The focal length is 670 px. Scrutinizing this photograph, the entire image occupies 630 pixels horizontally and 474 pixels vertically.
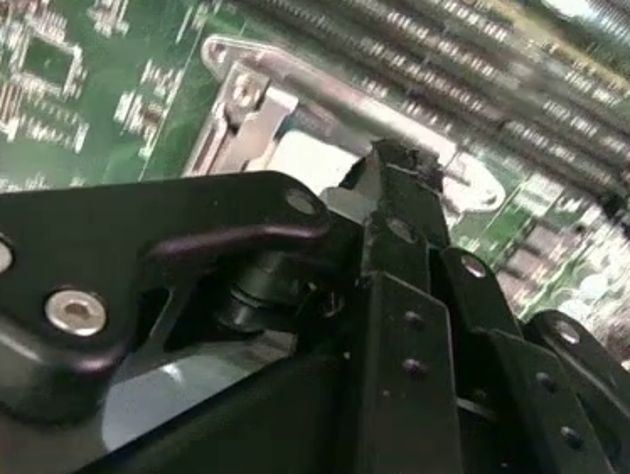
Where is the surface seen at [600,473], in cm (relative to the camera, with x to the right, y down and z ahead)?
(3.4, 2.8, 7.9)

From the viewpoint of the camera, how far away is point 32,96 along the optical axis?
0.213 meters

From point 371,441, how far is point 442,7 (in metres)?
0.140

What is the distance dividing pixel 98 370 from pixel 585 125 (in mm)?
164

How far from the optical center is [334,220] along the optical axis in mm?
120

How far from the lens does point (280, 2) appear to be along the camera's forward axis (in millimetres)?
184

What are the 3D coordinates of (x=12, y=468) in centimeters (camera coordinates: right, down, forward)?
(-2.9, 2.2, 6.5)

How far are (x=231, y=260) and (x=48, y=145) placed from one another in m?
0.143

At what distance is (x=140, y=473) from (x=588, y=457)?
5.3 cm

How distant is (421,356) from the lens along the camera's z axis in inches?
3.33

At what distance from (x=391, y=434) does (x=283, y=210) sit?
0.148 feet

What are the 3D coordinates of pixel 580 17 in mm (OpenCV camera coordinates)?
(72, -59, 175)

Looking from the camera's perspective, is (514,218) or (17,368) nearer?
(17,368)

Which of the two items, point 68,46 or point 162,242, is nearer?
point 162,242

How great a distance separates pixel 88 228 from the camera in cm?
8.2

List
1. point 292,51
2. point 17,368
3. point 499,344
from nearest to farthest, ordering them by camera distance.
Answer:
point 17,368, point 499,344, point 292,51

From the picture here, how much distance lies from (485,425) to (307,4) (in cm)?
13.2

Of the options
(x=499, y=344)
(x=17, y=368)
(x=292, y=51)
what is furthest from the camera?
(x=292, y=51)

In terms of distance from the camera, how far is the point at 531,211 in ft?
0.689

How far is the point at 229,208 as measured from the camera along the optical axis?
0.326ft

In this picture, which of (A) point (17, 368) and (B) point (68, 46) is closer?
(A) point (17, 368)

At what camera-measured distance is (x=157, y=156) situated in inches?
8.59

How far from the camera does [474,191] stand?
0.679ft
